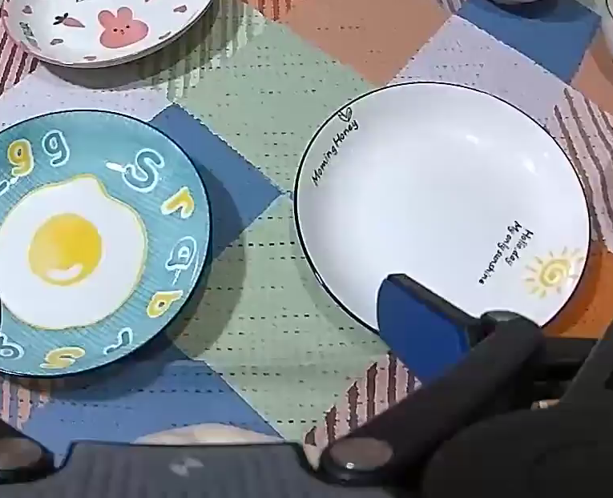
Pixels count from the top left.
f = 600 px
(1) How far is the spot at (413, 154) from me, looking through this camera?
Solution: about 0.421m
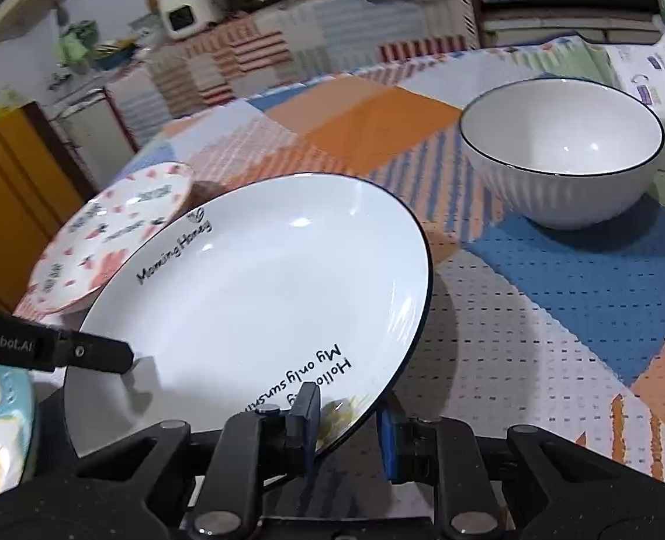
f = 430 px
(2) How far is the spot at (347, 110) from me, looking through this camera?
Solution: about 0.438m
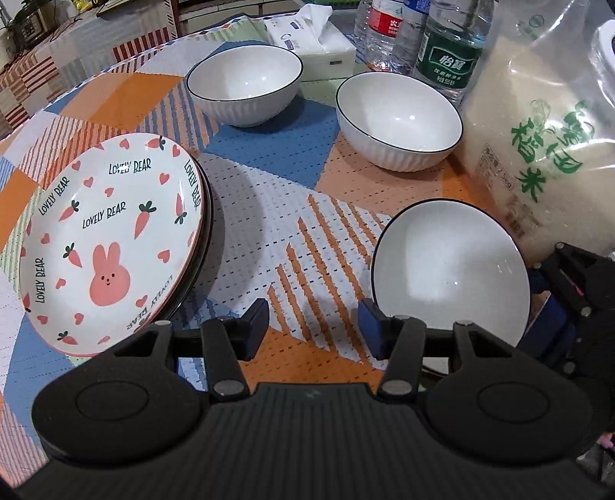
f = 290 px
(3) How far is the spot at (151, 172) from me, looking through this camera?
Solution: about 0.225m
